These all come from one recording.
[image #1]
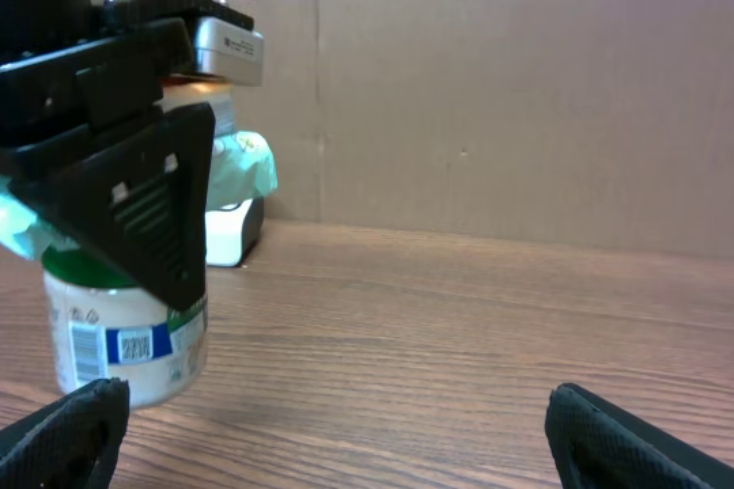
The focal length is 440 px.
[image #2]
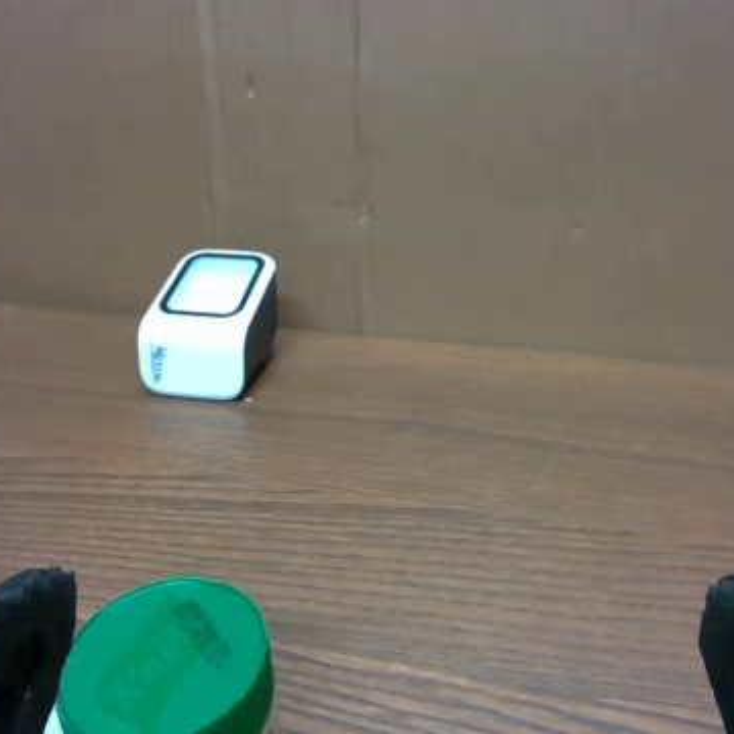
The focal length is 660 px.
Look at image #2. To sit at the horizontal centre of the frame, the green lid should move right.
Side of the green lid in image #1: left.
